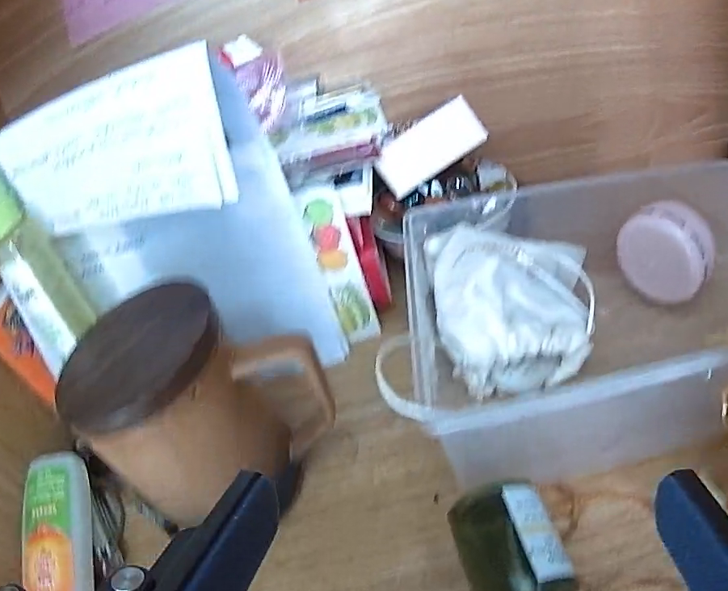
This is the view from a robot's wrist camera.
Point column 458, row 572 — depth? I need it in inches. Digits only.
7.7
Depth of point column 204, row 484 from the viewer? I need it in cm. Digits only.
20.4
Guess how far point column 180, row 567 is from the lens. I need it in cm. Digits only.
7.4
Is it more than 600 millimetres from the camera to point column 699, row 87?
no
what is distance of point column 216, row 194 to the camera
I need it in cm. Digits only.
20.6
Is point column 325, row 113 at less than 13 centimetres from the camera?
no
